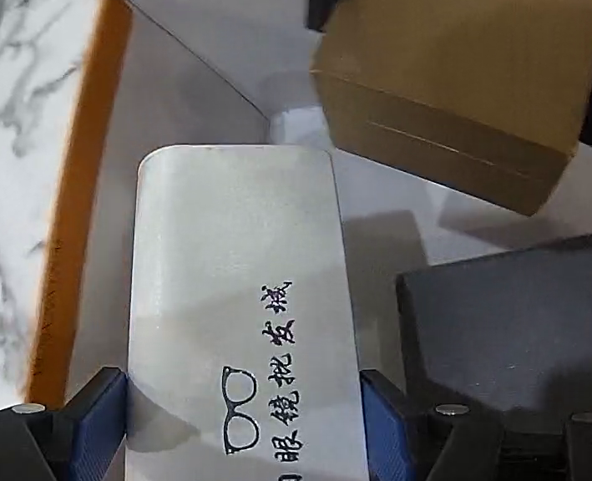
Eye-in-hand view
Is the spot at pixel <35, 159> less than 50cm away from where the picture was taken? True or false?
True
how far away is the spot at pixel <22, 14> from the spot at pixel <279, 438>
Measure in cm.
roughly 36.8cm
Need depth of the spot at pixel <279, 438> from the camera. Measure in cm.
It's 13.7cm away.
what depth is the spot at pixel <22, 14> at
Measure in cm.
Around 38.2cm.
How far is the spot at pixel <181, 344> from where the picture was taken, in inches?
5.8in from the camera.
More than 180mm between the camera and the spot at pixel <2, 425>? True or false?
False
